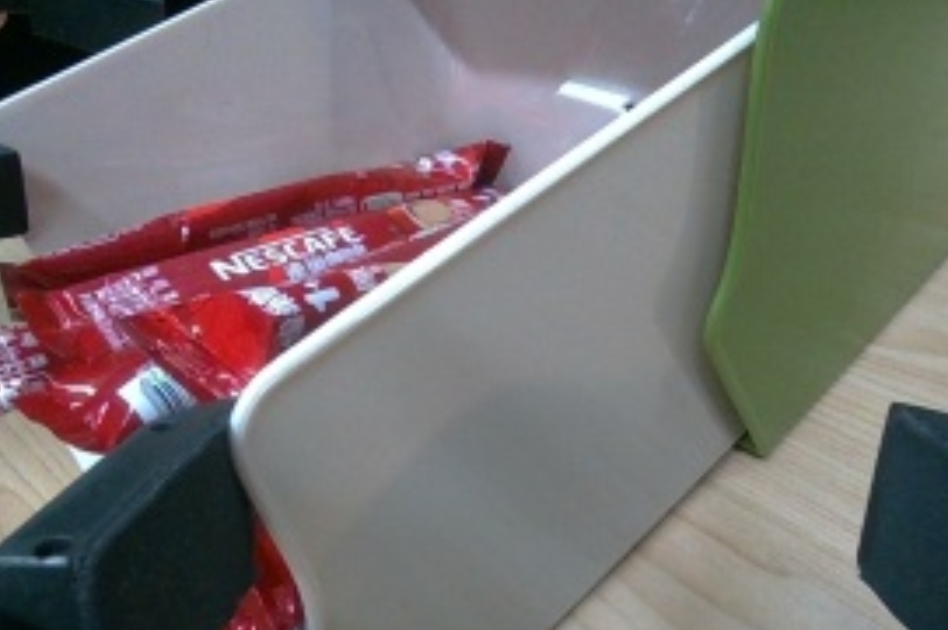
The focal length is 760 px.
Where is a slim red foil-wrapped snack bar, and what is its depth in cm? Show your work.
Position in the image: (337, 194)
Opposite edges: (18, 272), (505, 156)
Apparent size = √((505 - 18)² + (272 - 156)²) = 501 px
Real size ≈ 13.1 cm
Distance = focal length · real size / apparent size = 760 · 13.1 / 501 = 19.9 cm
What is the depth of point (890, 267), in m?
0.20
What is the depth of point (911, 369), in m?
0.22
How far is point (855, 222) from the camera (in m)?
0.17
